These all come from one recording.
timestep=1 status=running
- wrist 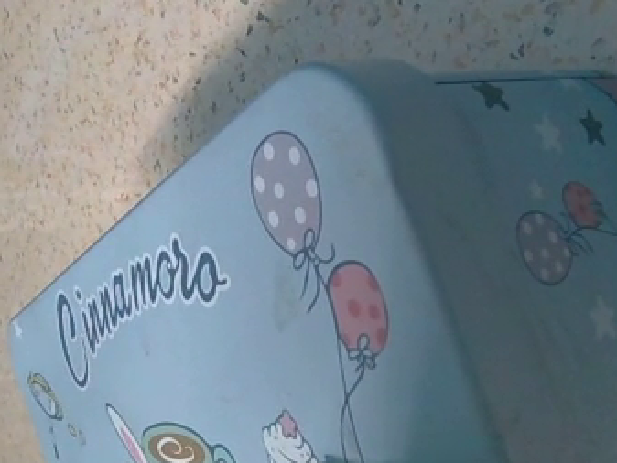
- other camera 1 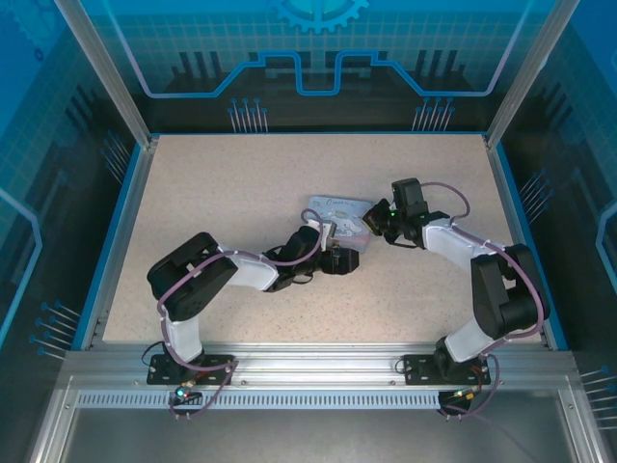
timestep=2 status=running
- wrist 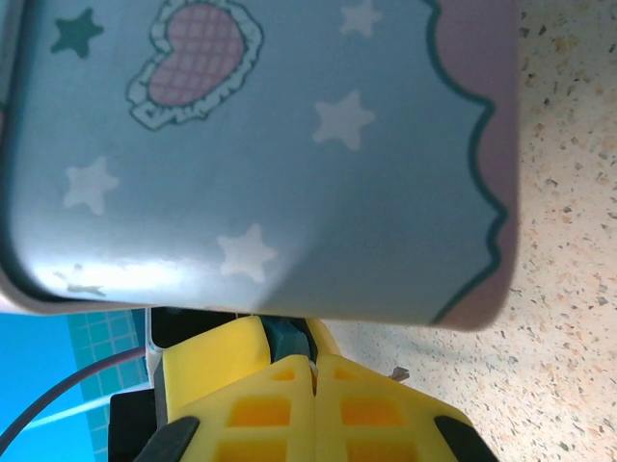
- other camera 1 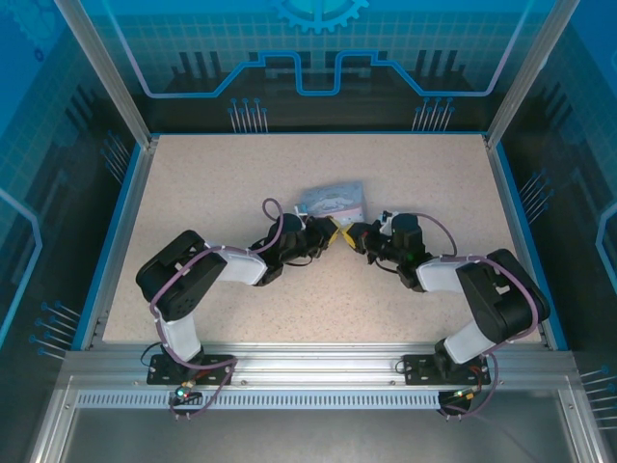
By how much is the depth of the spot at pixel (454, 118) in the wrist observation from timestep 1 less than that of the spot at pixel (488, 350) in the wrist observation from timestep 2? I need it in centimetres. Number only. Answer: 8.7
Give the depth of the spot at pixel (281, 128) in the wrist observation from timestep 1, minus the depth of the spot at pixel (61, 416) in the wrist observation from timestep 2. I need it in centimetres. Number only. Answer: -55.7
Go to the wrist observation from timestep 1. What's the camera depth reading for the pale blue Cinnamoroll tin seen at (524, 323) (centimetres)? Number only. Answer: 9.3
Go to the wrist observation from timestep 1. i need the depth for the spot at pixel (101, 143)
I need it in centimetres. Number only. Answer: 31.7
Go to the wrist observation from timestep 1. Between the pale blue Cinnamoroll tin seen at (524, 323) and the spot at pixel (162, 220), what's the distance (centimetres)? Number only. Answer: 6.8
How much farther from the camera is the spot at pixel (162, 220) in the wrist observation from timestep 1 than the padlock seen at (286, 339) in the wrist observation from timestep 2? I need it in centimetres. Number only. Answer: 3.2
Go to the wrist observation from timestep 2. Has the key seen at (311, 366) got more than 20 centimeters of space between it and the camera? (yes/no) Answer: No.
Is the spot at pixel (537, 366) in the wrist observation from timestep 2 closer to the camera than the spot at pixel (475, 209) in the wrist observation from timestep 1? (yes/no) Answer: No.
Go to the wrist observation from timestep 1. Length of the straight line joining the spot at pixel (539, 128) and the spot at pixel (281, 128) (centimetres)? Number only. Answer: 4.1
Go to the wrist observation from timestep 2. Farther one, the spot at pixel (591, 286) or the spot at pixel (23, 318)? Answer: spot at pixel (23, 318)
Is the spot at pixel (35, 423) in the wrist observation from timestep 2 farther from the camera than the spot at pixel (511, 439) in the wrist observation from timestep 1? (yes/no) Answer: Yes.
